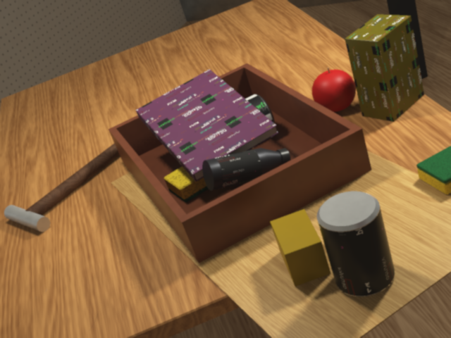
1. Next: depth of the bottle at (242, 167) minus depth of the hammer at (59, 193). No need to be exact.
roughly -22 centimeters
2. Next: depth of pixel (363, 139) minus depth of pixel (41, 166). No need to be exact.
roughly -40 centimeters
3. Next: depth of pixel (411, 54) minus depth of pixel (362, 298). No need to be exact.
roughly 31 centimeters
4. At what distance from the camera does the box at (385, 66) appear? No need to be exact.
roughly 110 centimeters
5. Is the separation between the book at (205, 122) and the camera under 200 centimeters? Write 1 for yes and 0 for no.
1
